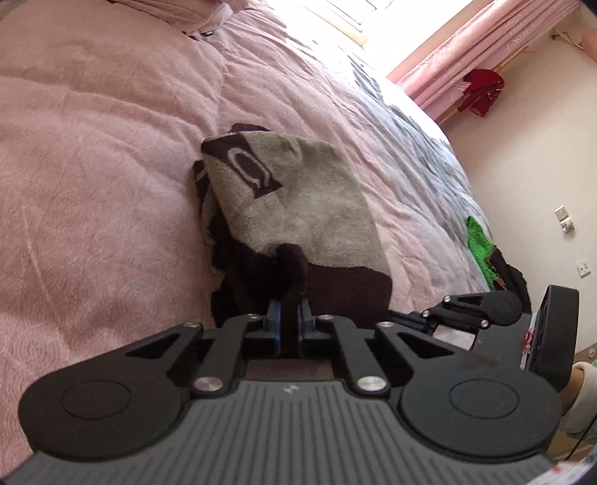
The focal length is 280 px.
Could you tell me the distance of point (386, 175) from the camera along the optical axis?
0.58 meters

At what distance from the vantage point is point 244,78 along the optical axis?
44.0cm

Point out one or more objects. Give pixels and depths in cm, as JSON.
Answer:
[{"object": "pink bedspread", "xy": [93, 168], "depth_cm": 19.3}, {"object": "red garment", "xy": [481, 89], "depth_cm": 144.9}, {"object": "green cloth", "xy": [479, 243], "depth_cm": 78.4}, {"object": "grey knitted sweater", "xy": [309, 194], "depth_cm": 29.2}]

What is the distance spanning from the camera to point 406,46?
59.22 inches

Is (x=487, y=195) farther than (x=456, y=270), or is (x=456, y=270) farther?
(x=487, y=195)

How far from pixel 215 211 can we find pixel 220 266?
53mm

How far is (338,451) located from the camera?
42 millimetres

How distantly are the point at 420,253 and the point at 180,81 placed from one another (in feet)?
1.62

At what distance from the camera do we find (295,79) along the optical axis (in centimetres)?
55.1

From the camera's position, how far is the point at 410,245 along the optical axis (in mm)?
475

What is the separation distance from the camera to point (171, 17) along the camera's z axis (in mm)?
387

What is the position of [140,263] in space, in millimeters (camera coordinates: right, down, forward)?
(-112, 14, 186)

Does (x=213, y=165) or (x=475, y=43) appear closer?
(x=213, y=165)

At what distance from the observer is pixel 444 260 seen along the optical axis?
0.51m

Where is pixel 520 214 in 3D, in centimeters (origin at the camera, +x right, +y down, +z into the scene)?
(146.3, -19.5, 135.3)

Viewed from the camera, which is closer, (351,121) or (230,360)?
(230,360)

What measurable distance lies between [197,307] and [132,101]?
0.27m

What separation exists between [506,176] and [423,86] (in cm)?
83.5
